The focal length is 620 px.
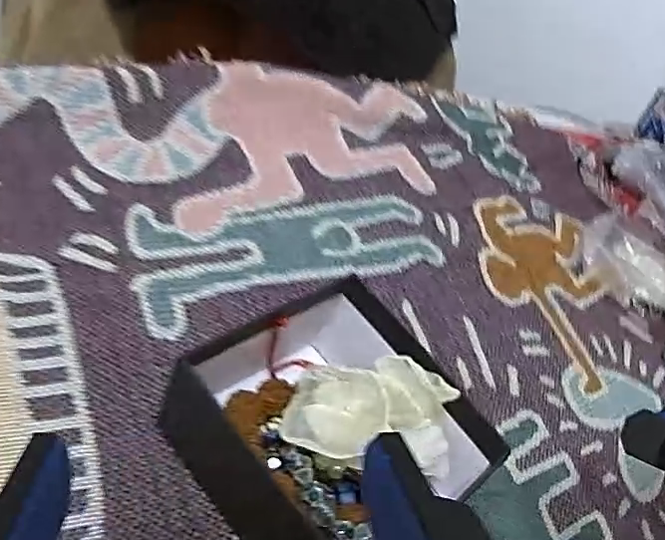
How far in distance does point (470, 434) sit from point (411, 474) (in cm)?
17.3

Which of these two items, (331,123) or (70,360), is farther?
(331,123)

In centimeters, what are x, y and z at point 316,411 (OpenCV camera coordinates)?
(-0.6, 5.9, 25.0)

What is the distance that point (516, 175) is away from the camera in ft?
1.880

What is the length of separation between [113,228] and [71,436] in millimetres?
135

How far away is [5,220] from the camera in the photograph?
1.012 ft

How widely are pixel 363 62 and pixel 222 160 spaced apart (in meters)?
0.302

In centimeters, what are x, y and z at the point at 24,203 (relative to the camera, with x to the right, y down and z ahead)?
(-17.7, -4.0, 32.3)

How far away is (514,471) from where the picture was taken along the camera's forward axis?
0.331 meters

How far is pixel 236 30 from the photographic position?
690mm

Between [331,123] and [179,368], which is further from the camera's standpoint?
[331,123]

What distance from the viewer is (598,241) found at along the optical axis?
491 millimetres

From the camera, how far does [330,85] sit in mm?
495

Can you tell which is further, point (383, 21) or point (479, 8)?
point (479, 8)

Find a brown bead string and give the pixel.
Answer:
(253,409)

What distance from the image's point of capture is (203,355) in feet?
0.798

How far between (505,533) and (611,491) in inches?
3.99

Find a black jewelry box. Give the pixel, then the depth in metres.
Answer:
(263, 494), 0.217 metres

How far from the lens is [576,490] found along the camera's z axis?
34.0cm
